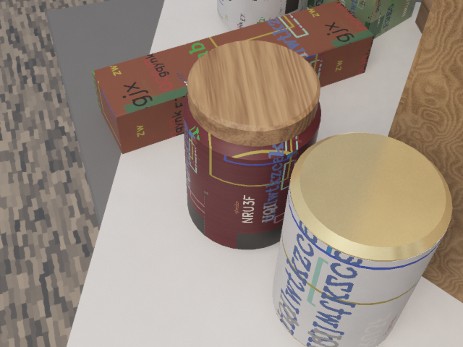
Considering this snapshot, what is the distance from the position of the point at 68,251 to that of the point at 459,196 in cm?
111.3

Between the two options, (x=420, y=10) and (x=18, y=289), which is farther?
(x=18, y=289)

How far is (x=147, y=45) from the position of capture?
50.5cm

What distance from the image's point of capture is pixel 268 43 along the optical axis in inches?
13.08

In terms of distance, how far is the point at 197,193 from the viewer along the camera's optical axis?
350mm

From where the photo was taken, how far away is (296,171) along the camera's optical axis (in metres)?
0.279

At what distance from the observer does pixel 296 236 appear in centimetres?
27.5

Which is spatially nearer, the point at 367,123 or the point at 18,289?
the point at 367,123

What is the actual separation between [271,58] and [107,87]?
0.138m

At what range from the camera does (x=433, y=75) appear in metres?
0.275

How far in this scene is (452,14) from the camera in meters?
0.251

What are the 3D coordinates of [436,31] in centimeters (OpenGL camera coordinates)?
(8.9, 6.2, -26.1)

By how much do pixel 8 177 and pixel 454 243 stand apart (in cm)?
127.9

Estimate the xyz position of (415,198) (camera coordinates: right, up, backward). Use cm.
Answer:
(8.2, -1.1, -26.8)

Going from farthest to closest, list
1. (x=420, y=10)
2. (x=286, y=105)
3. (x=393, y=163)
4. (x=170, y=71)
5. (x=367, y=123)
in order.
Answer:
(x=420, y=10) → (x=367, y=123) → (x=170, y=71) → (x=286, y=105) → (x=393, y=163)

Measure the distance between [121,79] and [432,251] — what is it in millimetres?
246

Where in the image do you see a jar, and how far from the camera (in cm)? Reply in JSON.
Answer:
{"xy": [247, 139], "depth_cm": 29.7}

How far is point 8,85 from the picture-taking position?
1631 mm
